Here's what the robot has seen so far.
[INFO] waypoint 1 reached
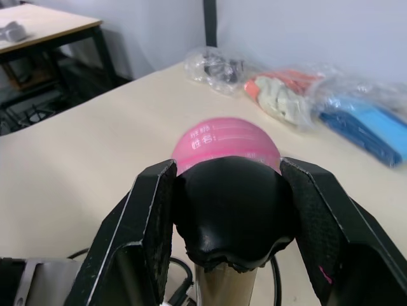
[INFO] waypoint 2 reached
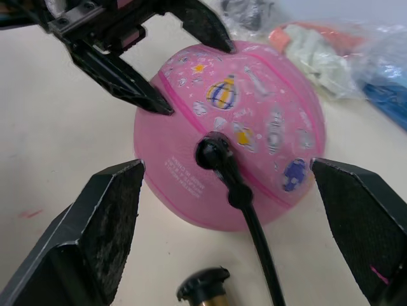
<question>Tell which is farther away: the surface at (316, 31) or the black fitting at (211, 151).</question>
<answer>surface at (316, 31)</answer>
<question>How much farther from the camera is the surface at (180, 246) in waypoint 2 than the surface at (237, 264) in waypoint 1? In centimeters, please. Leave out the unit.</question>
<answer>18.0</answer>
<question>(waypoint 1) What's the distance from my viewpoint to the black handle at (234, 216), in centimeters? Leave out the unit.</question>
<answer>7.3</answer>
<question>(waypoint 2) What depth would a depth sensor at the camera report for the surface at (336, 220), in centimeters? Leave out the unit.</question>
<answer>8.4</answer>
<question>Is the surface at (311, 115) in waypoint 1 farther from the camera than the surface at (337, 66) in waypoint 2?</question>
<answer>Yes</answer>
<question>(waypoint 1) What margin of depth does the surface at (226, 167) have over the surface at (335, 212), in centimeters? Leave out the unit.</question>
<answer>2.7</answer>
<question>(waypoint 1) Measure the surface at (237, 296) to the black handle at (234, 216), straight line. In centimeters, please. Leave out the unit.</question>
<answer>3.4</answer>
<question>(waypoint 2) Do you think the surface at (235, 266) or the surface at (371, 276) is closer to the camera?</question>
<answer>surface at (371, 276)</answer>
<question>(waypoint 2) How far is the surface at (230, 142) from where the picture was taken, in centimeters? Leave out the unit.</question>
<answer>16.8</answer>
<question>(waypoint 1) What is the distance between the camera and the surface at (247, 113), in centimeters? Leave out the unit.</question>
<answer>65.4</answer>
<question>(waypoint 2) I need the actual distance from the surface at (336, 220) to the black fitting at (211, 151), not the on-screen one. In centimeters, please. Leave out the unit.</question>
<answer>6.9</answer>
